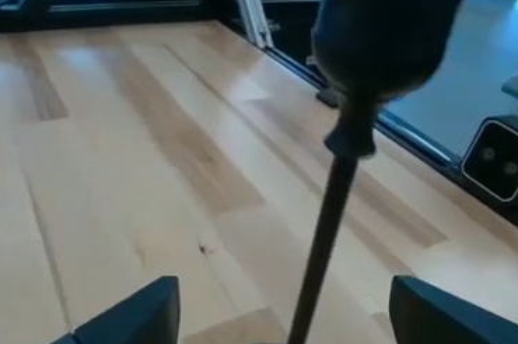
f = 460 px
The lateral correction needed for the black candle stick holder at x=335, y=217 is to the right.
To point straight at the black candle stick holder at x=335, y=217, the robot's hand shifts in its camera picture up.
